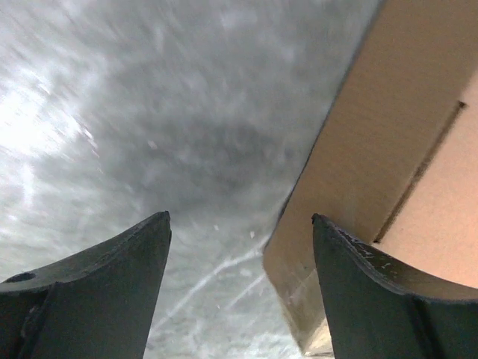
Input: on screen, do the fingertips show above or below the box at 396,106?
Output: below
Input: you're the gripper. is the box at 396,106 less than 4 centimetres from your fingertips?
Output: no
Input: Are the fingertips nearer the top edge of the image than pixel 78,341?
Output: yes
